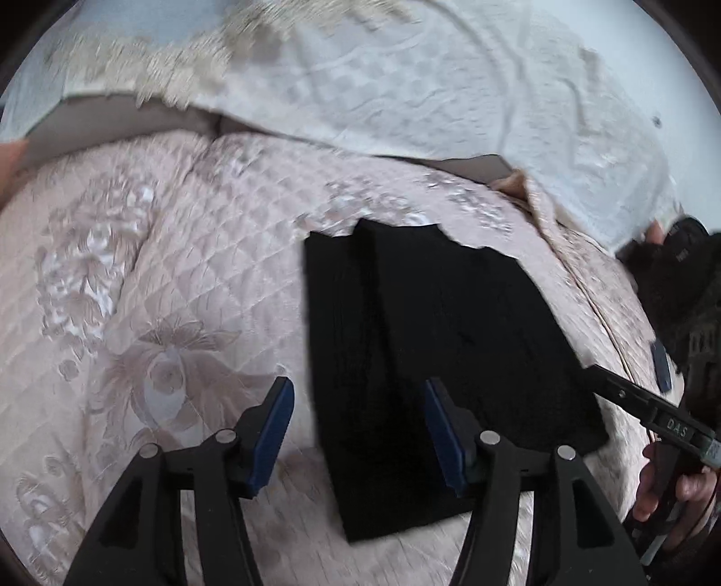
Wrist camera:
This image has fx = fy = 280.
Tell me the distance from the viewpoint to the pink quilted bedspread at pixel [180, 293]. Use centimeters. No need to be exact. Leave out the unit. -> 16
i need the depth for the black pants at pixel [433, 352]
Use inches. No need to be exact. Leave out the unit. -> 6
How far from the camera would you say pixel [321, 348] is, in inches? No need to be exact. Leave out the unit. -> 6
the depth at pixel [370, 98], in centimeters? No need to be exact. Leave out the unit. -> 32
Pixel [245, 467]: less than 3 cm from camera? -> nope
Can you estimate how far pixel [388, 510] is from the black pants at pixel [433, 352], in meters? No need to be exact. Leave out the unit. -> 0.09
